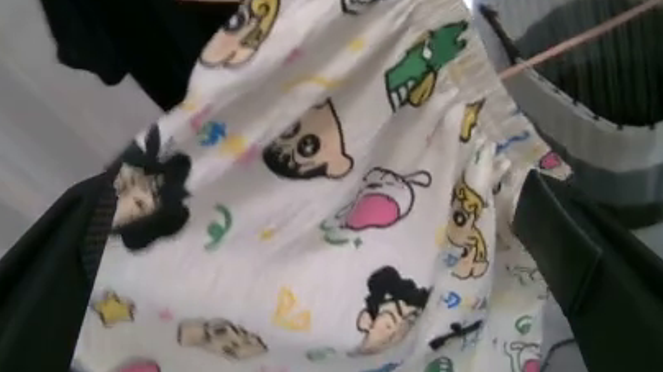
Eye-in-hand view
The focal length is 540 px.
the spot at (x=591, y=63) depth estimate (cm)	121.9
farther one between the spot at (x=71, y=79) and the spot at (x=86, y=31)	spot at (x=71, y=79)
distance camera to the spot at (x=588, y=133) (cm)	88.0
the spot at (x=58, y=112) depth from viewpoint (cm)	102.4
